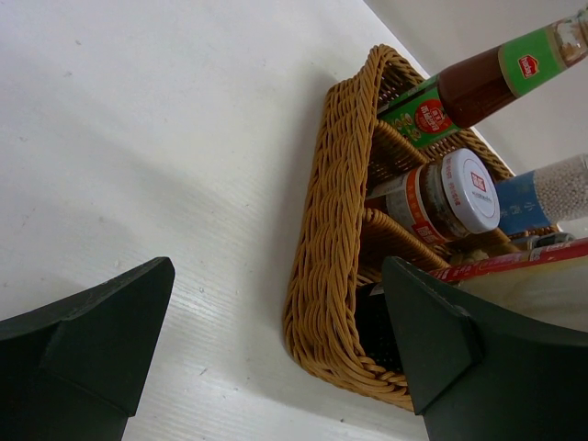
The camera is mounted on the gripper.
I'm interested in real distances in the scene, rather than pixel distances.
The straight-line distance between the point at <305, 322> and the point at <158, 190> is 12.0 cm.
The straight-line distance between the point at <315, 274> and the point at <105, 325> is 14.8 cm.
The straight-line distance between the point at <76, 234> and the point at <299, 39> is 27.9 cm.
